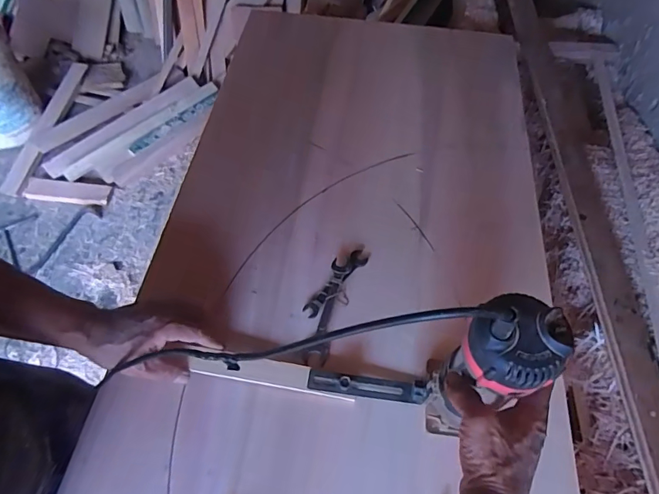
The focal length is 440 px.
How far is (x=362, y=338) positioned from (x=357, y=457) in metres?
0.144

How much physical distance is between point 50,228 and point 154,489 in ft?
4.272

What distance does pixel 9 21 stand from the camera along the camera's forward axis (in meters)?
1.907

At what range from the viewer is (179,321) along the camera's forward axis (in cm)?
51.5

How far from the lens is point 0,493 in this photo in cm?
37.8

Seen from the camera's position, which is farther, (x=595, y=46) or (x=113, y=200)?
(x=113, y=200)

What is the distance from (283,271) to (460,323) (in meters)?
0.252

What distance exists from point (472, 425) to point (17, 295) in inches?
17.61

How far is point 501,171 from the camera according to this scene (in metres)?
0.744

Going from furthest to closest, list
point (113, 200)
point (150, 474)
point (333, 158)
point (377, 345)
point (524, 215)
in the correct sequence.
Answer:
1. point (113, 200)
2. point (333, 158)
3. point (524, 215)
4. point (377, 345)
5. point (150, 474)

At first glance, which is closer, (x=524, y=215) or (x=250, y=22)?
(x=524, y=215)

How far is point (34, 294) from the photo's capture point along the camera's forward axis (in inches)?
18.34

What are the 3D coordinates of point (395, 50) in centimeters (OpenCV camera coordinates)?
(13.2, -38.8, 86.6)

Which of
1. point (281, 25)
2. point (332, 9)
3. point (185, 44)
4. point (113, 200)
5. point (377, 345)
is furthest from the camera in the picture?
point (185, 44)

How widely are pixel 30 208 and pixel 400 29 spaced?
1347 mm

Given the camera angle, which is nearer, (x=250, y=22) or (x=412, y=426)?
(x=412, y=426)

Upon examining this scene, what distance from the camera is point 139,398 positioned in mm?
524

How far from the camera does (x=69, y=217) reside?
1539 millimetres

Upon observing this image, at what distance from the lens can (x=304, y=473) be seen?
0.486 m

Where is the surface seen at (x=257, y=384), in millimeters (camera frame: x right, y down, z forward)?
(-86, 166, 538)

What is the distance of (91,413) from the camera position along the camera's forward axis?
1.696 feet

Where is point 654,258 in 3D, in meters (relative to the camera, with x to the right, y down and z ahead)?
(0.495, 0.017, 0.650)

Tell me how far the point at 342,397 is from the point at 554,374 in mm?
266
